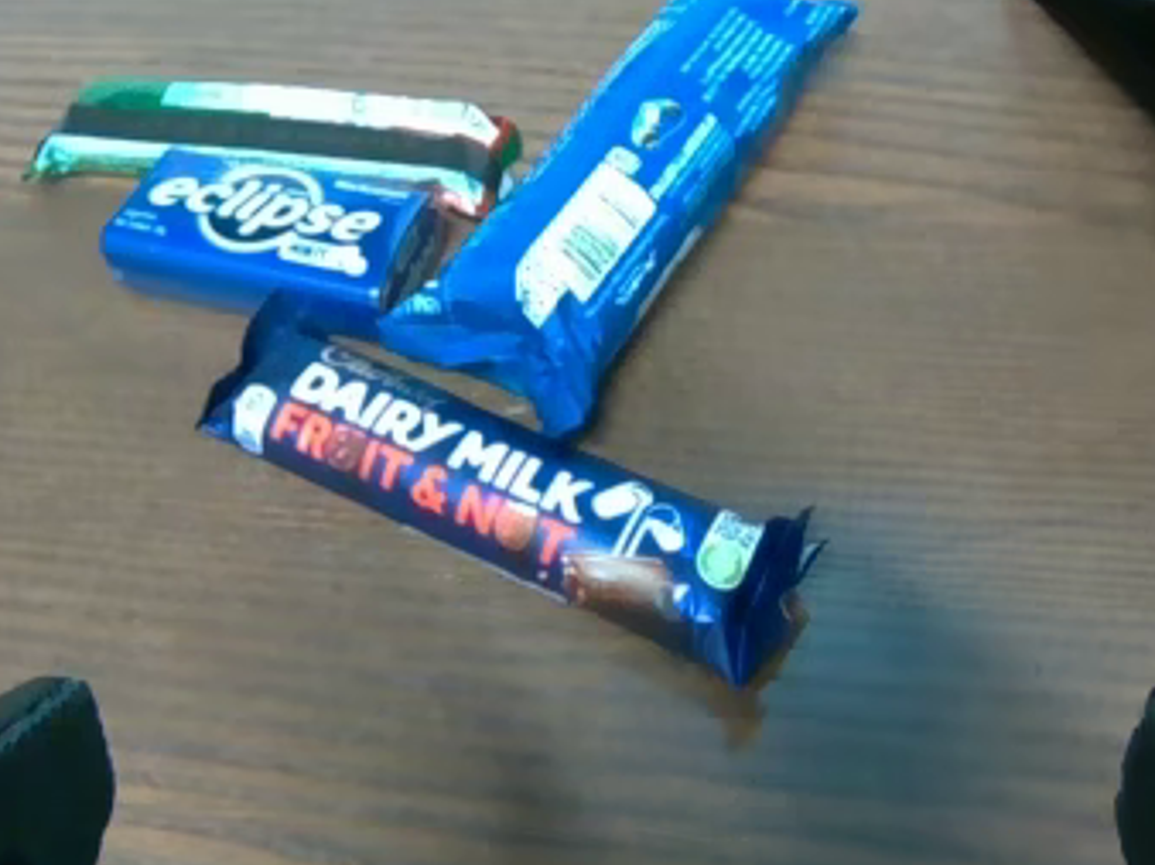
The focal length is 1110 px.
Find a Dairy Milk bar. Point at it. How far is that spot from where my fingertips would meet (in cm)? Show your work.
Where the fingertips would meet: at (595, 744), depth ≈ 9.5 cm
Dairy Milk bar: at (497, 494), depth ≈ 23.7 cm
Ahead = object depth − fingertip depth = 23.7 − 9.5 = 14.2 cm
Right of the fingertips ≈ -2.2 cm
Down from the fingertips ≈ -0.3 cm
Total distance = √(ahead² + right² + down²) = √(14.2² + (-2.2)² + (-0.3)²) = 14.4 cm
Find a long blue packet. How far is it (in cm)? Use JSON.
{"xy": [633, 196], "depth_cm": 26.1}
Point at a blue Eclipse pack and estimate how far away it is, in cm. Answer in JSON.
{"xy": [275, 223], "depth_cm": 28.0}
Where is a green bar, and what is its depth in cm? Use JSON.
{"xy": [275, 121], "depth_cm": 31.1}
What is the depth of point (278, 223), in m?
0.280
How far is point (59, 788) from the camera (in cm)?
8.8
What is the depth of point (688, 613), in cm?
22.3
